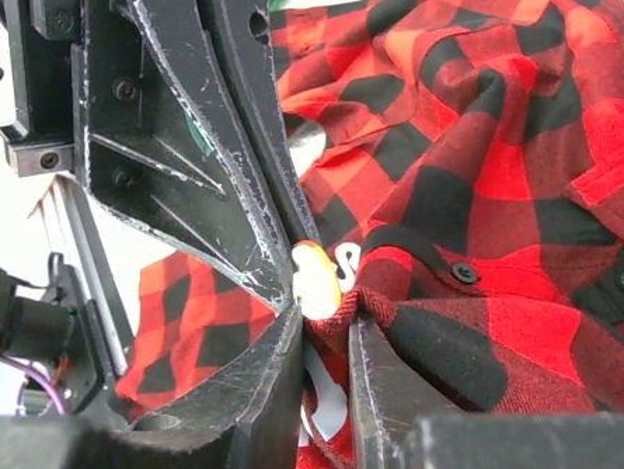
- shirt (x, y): (516,225)
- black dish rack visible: No.
